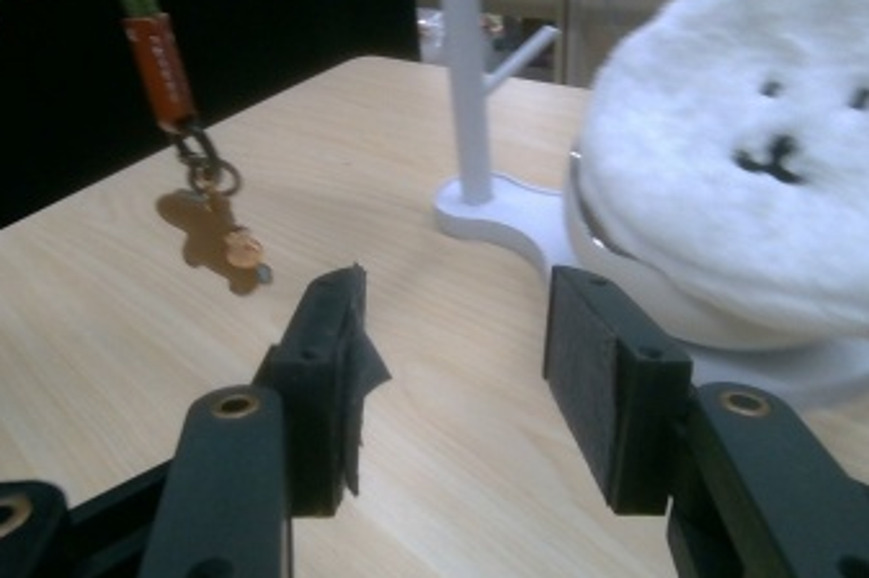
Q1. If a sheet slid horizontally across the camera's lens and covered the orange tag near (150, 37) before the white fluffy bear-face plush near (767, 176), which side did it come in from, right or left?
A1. left

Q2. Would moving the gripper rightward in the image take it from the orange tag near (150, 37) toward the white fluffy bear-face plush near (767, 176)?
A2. yes

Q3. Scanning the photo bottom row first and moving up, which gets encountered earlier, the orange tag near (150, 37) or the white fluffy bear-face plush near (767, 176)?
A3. the white fluffy bear-face plush

